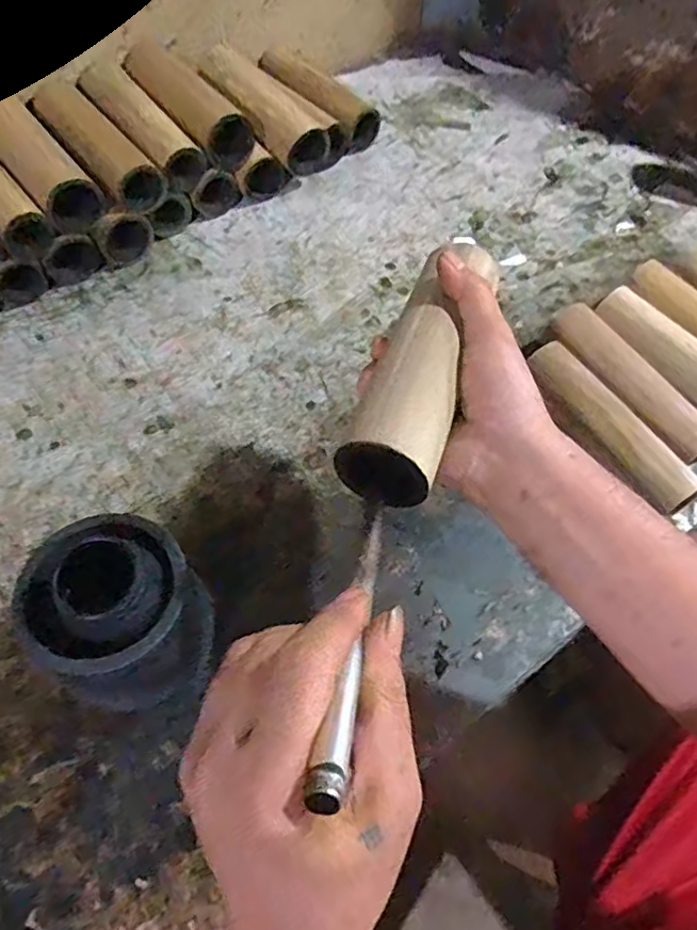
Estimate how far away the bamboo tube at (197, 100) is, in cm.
69.2
